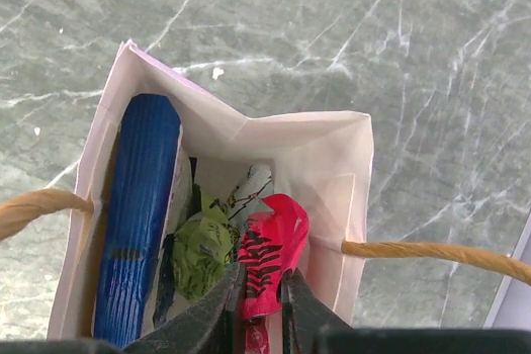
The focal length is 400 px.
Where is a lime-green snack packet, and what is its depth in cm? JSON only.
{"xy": [205, 240], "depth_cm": 24.6}
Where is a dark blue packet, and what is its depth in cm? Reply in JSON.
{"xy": [149, 137], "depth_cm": 14.4}
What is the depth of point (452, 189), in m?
0.384
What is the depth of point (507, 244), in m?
0.406
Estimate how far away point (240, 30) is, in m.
0.321
